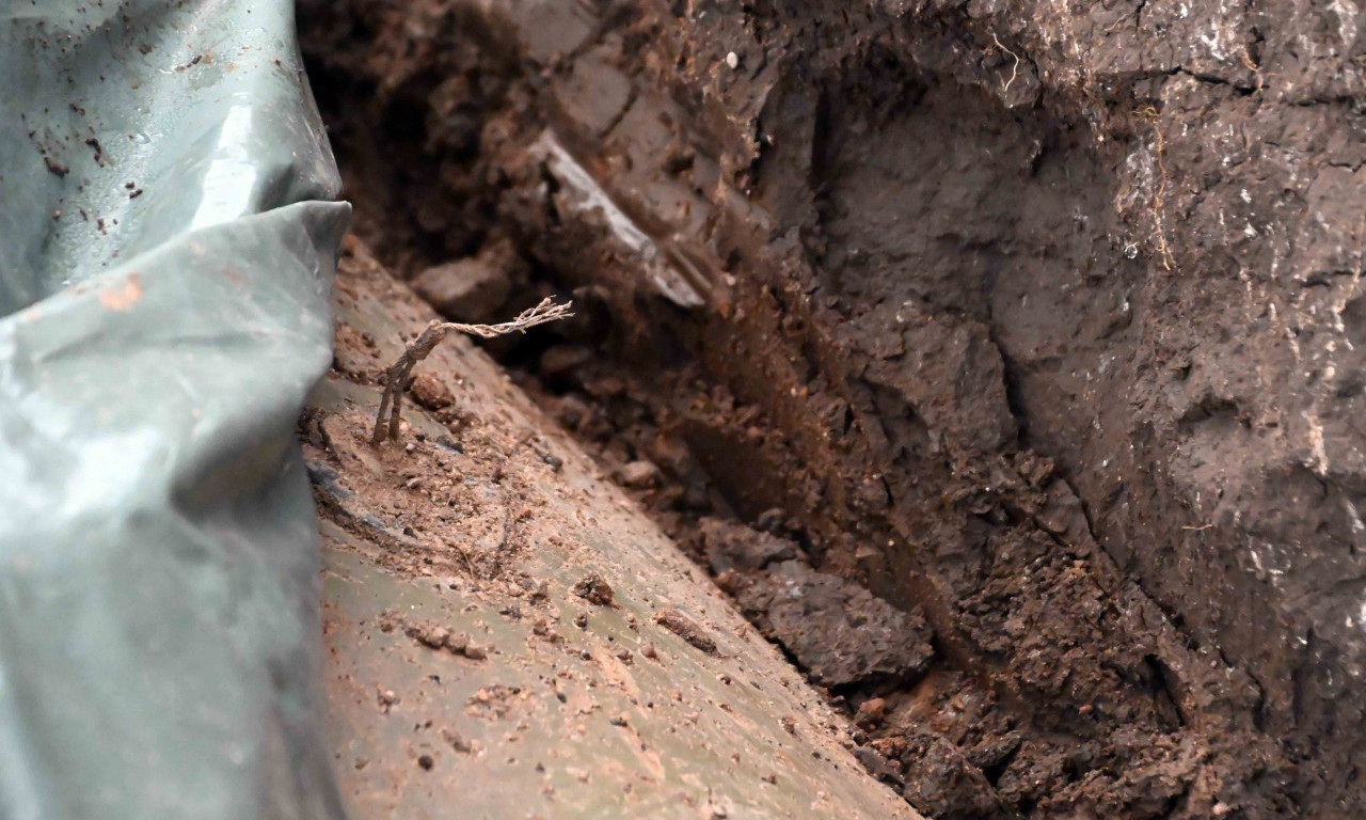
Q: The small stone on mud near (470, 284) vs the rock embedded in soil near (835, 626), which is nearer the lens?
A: The rock embedded in soil is closer.
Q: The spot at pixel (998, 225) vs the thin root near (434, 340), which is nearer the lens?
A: The thin root near (434, 340) is closer.
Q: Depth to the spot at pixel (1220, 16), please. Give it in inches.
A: 31.0 in, roughly.
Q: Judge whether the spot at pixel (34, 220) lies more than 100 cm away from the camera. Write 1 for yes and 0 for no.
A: 0
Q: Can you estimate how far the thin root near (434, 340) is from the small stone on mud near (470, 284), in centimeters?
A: ~37.8 cm
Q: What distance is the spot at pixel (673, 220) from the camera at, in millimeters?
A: Somewhere near 1073 mm.
